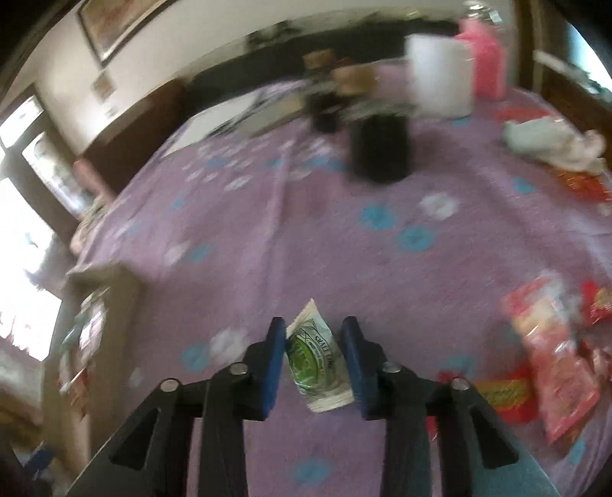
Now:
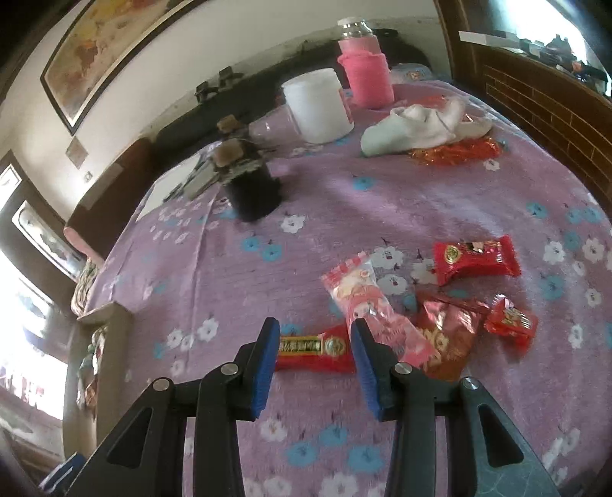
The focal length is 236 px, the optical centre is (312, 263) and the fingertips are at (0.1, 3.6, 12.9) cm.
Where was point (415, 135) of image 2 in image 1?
[561, 152]
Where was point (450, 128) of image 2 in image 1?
[590, 160]
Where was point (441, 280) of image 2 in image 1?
[587, 321]
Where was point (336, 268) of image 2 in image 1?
[521, 290]
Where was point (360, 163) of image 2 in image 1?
[508, 158]
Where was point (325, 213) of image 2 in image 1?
[481, 206]
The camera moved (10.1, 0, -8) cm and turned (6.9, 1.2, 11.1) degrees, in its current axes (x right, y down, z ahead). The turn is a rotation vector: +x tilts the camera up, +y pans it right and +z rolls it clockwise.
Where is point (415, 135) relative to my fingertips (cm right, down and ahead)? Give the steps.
Match in image 1: (561, 152)
Lens distortion: too large to triangulate
Depth ≈ 20.2 cm
Right of the camera ≈ 10.7 cm
Down from the camera ≈ -13.3 cm
From the fingertips = (right, down, depth) - fingertips = (10.7, -13.3, 20.2) - (0.1, 3.6, 12.9) = (10.6, -16.9, 7.3) cm
Would the fingertips close on that exact spot? no
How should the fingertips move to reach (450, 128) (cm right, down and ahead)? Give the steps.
Match in image 1: (590, 160)
Lens distortion: too large to triangulate
Depth ≈ 18.0 cm
Right of the camera ≈ 14.1 cm
Down from the camera ≈ -13.7 cm
From the fingertips = (right, down, depth) - fingertips = (14.1, -13.7, 18.0) - (0.1, 3.6, 12.9) = (14.0, -17.3, 5.1) cm
Would the fingertips close on that exact spot? no
